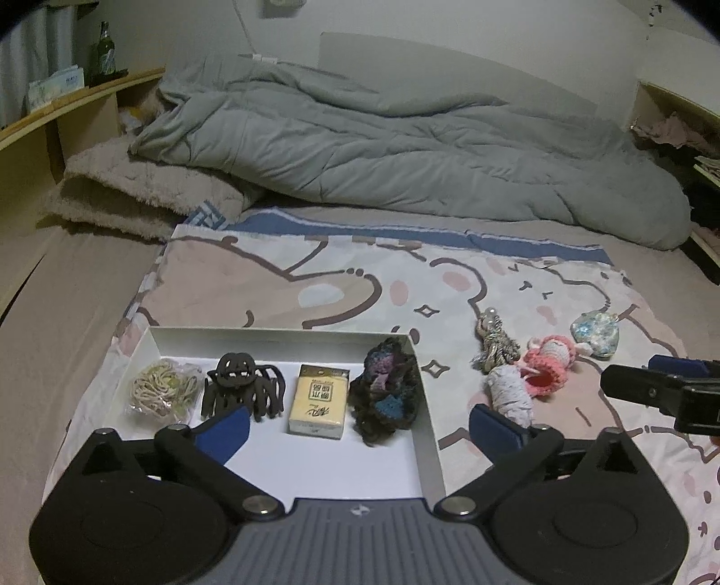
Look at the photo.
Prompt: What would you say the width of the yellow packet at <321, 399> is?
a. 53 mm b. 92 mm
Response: a

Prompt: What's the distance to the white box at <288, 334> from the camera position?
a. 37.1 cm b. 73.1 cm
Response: a

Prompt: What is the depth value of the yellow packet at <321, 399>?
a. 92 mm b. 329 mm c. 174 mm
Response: b

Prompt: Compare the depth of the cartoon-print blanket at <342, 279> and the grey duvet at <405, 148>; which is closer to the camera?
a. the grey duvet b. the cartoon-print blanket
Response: b

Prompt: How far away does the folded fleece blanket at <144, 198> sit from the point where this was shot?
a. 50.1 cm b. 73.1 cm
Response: a

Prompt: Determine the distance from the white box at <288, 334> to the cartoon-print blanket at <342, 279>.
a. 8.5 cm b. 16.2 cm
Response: b

